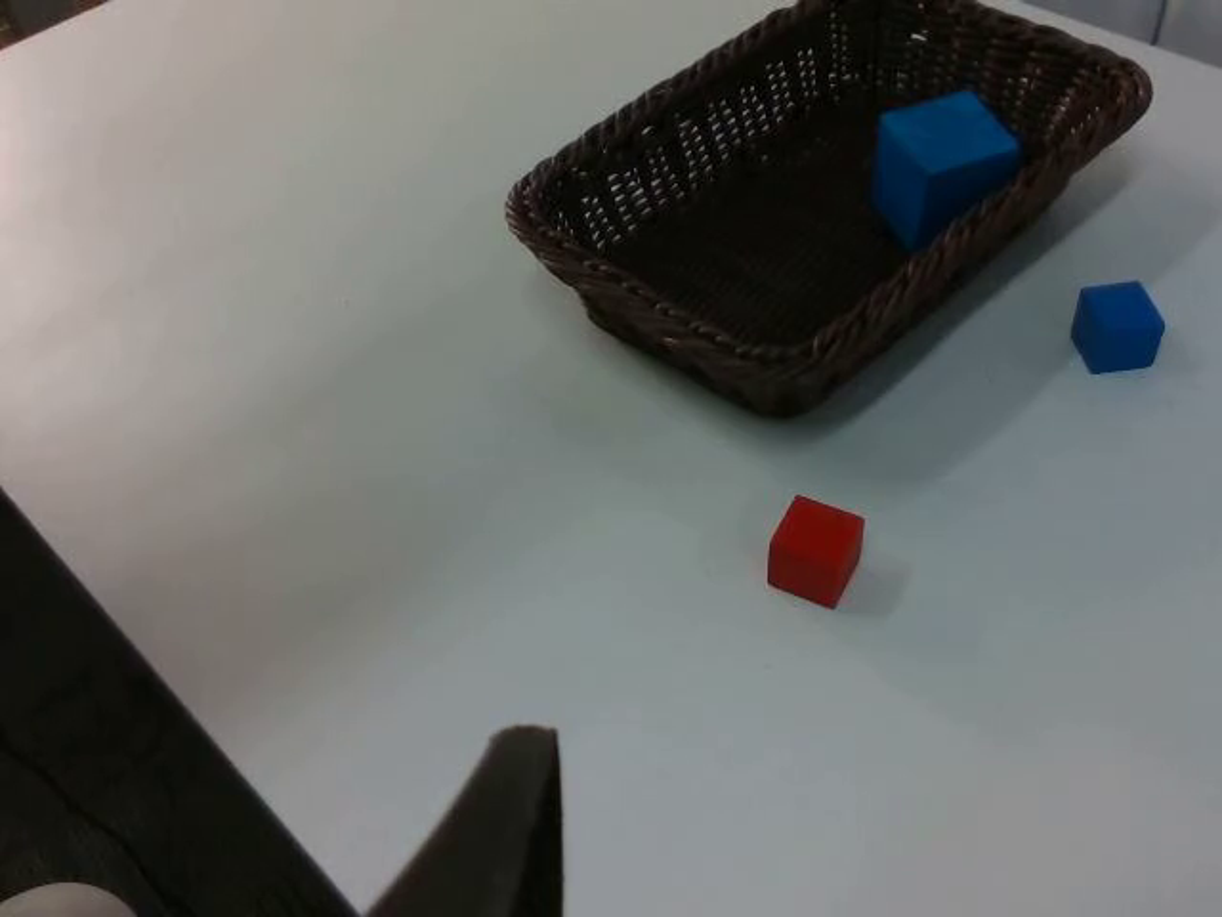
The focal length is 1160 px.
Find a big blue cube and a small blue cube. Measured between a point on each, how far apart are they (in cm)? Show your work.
Big blue cube: at (940, 167), depth ≈ 54.5 cm
Small blue cube: at (1117, 325), depth ≈ 52.0 cm
Difference across the image ≈ 10.5 cm
Depth difference = 54.5 − 52.0 = 2.5 cm
Distance = √(difference across the image² + depth difference²) = √(10.5² + 2.5²) = 10.8 cm
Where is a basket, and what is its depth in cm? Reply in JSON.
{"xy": [650, 316], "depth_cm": 49.8}
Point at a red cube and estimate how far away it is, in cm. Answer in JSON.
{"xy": [816, 551], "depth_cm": 45.1}
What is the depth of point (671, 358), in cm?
55.5
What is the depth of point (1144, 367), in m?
0.541
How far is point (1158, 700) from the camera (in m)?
0.430
